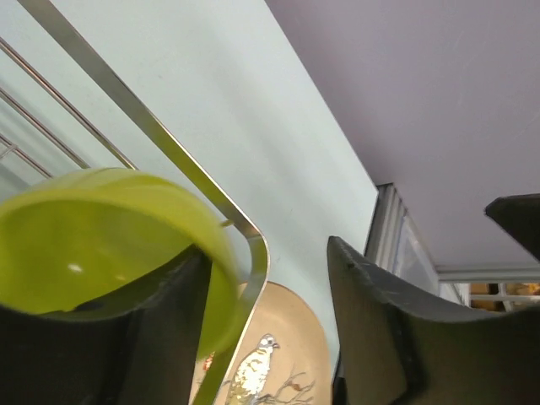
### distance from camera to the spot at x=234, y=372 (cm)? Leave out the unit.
27.2

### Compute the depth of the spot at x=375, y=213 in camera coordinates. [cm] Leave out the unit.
61.9

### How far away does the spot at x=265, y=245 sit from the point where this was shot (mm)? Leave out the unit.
183

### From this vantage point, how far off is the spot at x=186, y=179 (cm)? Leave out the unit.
28.9

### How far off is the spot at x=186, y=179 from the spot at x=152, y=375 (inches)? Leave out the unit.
9.0

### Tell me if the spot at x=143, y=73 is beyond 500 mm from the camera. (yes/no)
no

